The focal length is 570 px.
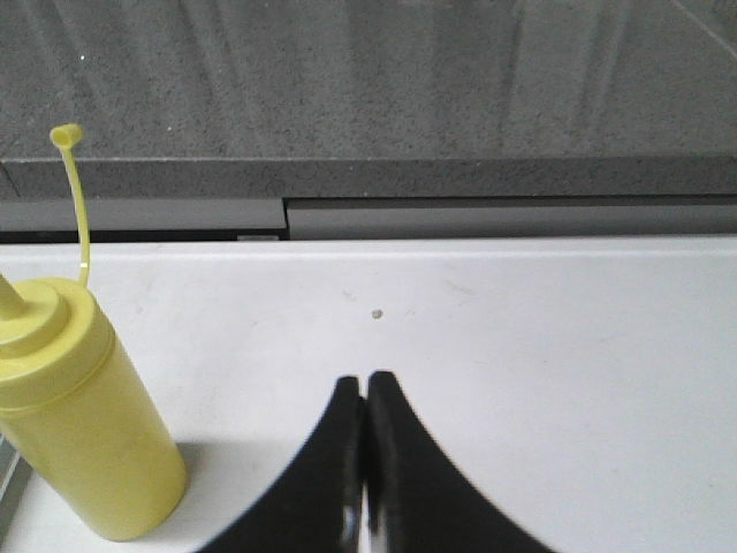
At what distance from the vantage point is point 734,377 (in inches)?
16.22

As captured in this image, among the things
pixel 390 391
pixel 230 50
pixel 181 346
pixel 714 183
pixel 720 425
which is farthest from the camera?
pixel 230 50

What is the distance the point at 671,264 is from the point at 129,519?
0.457 meters

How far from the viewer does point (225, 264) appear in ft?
1.667

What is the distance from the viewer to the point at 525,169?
46.5 centimetres

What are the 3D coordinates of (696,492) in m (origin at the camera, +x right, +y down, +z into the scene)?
(0.203, 0.141, 0.351)

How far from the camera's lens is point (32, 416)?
9.32 inches

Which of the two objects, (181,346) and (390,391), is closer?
(390,391)

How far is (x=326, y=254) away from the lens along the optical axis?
516mm

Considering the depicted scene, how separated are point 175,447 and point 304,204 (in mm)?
252

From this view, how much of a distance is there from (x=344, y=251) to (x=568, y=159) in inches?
8.06

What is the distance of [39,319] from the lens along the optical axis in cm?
23.4

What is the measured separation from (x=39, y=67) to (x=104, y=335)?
469 mm

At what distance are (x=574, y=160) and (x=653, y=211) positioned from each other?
114 mm

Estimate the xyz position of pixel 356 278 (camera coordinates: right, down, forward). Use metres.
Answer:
(-0.008, 0.013, 0.493)

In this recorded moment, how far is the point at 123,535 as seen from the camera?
32.4 cm

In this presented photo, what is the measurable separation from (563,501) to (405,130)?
0.309 m

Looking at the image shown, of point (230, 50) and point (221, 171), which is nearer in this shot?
point (221, 171)

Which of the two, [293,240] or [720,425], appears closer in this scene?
[720,425]

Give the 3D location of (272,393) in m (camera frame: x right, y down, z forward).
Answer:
(-0.067, 0.094, 0.410)

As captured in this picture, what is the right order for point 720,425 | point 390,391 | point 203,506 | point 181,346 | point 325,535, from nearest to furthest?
point 325,535, point 390,391, point 203,506, point 720,425, point 181,346

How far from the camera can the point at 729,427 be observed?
38.3 centimetres

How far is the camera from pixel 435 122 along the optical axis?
50.1 centimetres
